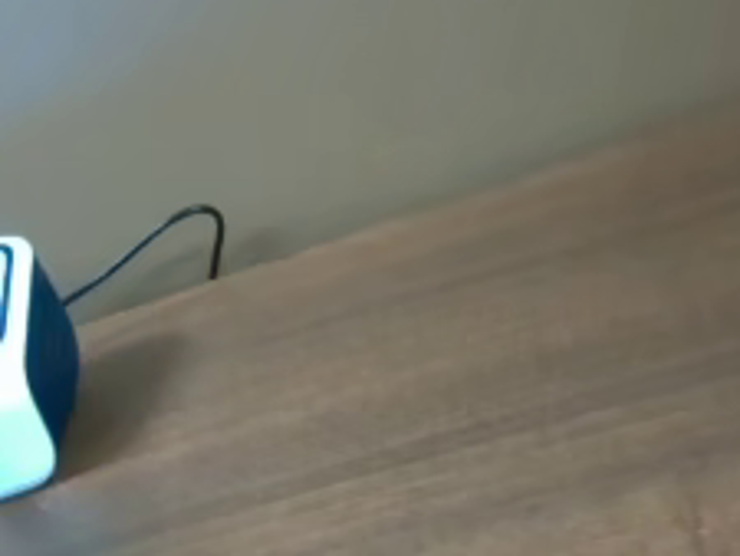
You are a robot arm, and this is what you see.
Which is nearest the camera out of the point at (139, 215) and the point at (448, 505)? The point at (448, 505).
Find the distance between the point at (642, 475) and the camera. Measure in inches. Approximately 14.6 inches.
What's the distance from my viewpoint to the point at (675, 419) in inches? Approximately 15.3 inches.
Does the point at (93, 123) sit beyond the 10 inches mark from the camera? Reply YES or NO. YES.
